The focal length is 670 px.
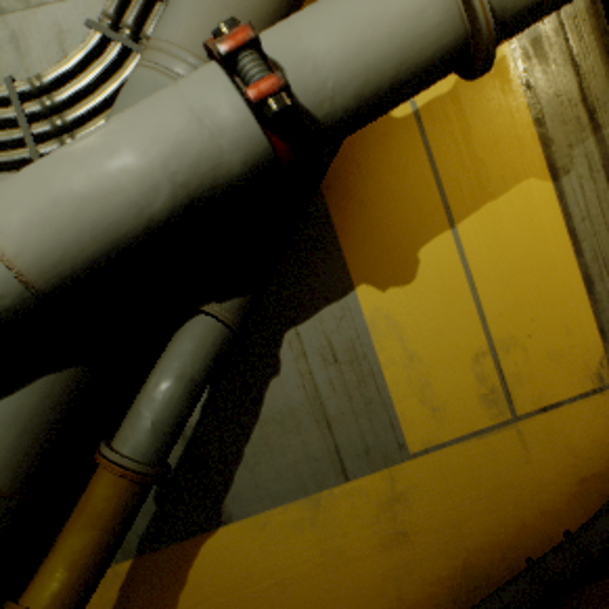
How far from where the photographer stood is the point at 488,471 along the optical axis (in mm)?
3713

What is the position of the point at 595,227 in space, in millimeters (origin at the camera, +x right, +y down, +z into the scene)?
(1740, -466, 3801)

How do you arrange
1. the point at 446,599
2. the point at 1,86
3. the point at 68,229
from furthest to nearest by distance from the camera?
the point at 1,86, the point at 446,599, the point at 68,229

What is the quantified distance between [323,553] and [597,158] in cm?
282

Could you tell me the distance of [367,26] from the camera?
8.88 ft

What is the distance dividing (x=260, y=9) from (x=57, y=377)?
1.88 m

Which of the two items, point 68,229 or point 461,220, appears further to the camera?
point 461,220

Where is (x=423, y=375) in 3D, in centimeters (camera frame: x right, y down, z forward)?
(70, 42, 378)

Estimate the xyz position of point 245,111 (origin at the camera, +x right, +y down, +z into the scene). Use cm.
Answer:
(-19, -71, 271)

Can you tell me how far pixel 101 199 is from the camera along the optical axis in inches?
107

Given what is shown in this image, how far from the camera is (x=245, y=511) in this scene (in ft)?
12.4

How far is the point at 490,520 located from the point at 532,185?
6.53ft

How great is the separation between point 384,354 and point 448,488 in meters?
0.86

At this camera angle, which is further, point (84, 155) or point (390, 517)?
point (390, 517)

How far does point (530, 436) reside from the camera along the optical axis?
146 inches

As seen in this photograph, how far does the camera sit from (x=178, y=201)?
277cm

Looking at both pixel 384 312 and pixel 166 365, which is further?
pixel 384 312

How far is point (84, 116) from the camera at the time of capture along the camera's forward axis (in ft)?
12.9

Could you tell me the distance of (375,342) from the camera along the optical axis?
3.82 meters

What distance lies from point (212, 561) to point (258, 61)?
8.55 ft

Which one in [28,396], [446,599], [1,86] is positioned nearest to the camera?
[28,396]

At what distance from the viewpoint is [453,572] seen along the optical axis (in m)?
3.67

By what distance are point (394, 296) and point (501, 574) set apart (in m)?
1.75
